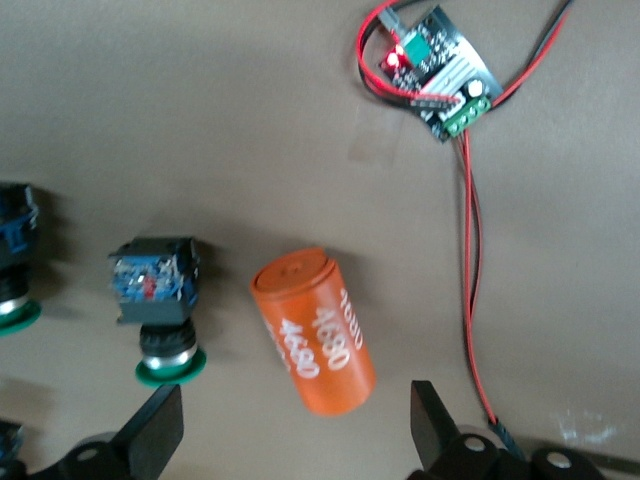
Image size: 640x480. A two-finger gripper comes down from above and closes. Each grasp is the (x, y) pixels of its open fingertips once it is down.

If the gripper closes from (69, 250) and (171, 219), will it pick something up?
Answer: No

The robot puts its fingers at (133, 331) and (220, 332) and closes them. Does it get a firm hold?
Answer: Yes

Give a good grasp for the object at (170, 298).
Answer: [[115, 303], [218, 301]]

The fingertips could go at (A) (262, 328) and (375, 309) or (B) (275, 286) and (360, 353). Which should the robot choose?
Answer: A

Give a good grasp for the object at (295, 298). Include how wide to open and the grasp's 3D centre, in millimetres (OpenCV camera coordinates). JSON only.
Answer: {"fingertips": [[265, 336], [375, 306]], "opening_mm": 66, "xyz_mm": [-2, 44, 221]}

